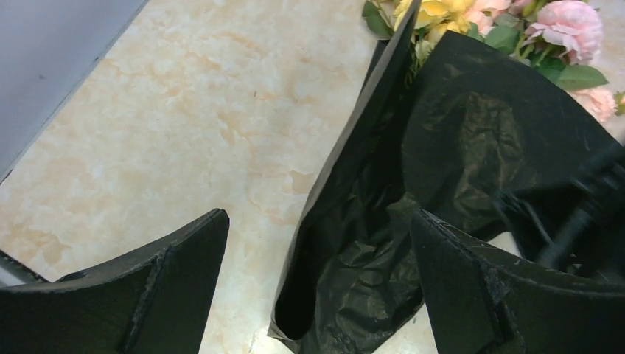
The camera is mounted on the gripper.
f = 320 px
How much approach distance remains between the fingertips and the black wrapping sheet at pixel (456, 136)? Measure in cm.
roughly 17.0 cm
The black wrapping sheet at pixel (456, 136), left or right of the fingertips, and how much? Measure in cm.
right 14.8 cm
